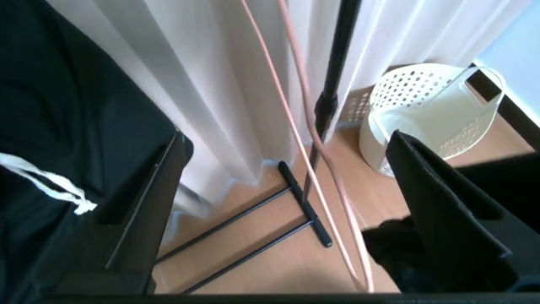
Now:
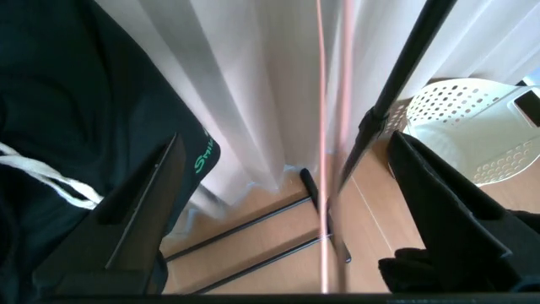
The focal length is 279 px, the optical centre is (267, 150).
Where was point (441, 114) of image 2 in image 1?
[404, 99]
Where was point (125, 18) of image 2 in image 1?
[87, 24]
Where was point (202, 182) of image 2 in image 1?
[182, 181]
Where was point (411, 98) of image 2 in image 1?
[373, 85]
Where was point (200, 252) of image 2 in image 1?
[186, 252]
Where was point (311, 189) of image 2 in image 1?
[290, 180]
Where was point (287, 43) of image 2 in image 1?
[246, 40]
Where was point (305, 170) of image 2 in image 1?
[282, 162]
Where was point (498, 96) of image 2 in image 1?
[450, 78]
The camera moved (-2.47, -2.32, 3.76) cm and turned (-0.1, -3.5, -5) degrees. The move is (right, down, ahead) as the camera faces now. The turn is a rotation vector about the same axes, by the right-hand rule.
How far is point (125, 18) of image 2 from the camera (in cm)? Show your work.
Same point in image 1: (87, 24)
Lens distortion: small
With the camera's turn undone = (87, 24) rotated by (0.1, 3.5, 5) degrees = (121, 14)
Disparity in x = 121 − 125 = -4 px, too small to triangulate
Estimated depth ≈ 32.6 cm
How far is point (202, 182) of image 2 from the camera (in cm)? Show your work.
Same point in image 1: (182, 181)
Lens distortion: small
With the camera's turn undone = (182, 181) rotated by (0.1, 3.5, 5) degrees = (198, 173)
Disparity in y = 173 − 182 = -9 px, too small to triangulate
Estimated depth ≈ 79.8 cm
